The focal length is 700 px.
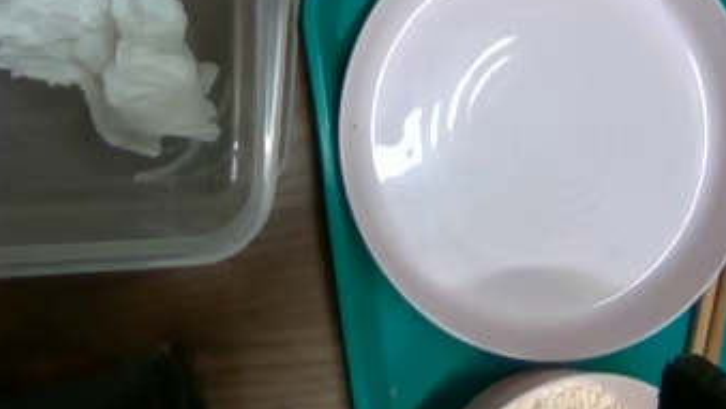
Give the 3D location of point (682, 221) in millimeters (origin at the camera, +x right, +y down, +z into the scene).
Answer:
(144, 8, 304)

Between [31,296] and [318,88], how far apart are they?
13.3 centimetres

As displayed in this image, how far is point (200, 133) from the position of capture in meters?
0.236

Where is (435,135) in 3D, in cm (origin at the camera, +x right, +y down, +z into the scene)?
(3.0, -2.9, 28.7)

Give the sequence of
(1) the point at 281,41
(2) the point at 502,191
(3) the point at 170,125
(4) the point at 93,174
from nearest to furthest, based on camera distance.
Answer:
1. (1) the point at 281,41
2. (3) the point at 170,125
3. (4) the point at 93,174
4. (2) the point at 502,191

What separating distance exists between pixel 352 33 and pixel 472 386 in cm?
15.7

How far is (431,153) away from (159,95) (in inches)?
4.39

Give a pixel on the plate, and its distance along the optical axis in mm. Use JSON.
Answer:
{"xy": [547, 123], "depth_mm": 294}

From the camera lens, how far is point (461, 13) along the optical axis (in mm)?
282

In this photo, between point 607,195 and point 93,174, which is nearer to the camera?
point 93,174

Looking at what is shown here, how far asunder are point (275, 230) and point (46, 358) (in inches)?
3.79

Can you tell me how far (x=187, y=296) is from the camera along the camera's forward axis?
0.934ft

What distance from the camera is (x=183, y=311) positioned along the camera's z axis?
28.5 cm

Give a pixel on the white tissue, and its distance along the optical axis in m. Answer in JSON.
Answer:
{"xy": [88, 37], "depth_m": 0.233}

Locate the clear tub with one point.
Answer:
[18,210]

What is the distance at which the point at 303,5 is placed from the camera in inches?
10.73

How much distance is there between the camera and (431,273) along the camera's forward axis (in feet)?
0.943

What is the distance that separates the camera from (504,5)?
285 mm

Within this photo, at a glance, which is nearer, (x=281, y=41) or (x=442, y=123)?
(x=281, y=41)

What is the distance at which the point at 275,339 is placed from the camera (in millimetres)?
291
